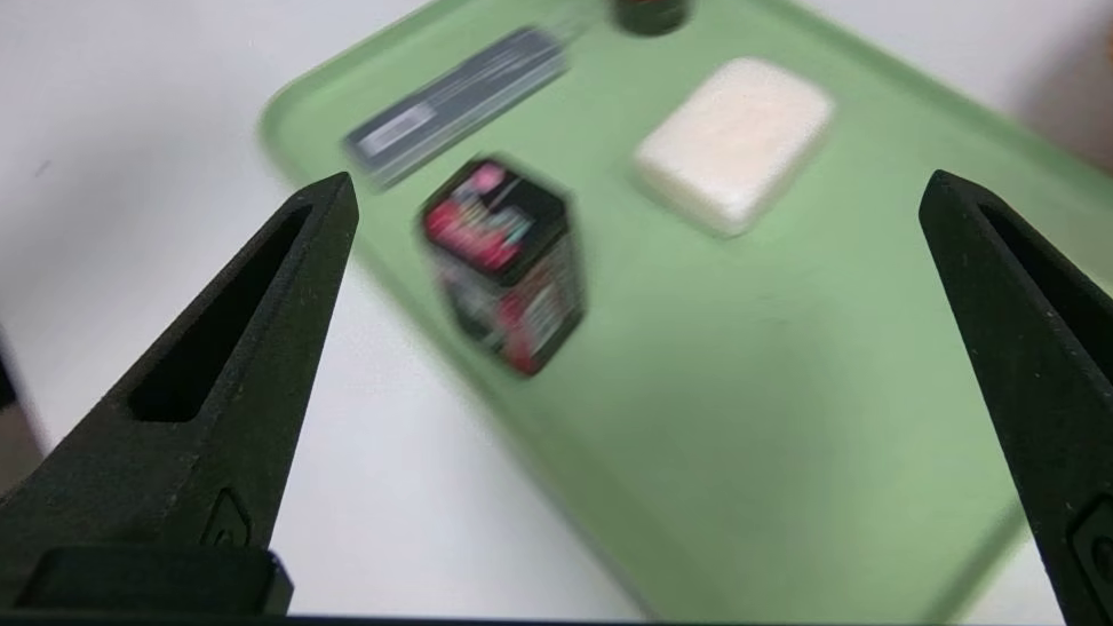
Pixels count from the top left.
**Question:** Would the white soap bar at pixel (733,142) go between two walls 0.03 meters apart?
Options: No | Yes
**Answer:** No

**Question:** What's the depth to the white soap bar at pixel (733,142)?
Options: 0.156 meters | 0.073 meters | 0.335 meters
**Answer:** 0.335 meters

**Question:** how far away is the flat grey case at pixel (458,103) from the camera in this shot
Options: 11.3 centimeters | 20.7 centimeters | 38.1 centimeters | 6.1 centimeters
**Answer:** 38.1 centimeters

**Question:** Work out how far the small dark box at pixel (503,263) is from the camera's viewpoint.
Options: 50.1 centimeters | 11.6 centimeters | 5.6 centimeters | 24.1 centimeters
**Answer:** 24.1 centimeters

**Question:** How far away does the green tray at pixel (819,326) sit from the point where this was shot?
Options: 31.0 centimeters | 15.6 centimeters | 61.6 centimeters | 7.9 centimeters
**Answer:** 31.0 centimeters

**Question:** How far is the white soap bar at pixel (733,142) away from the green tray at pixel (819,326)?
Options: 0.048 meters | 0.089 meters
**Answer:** 0.089 meters

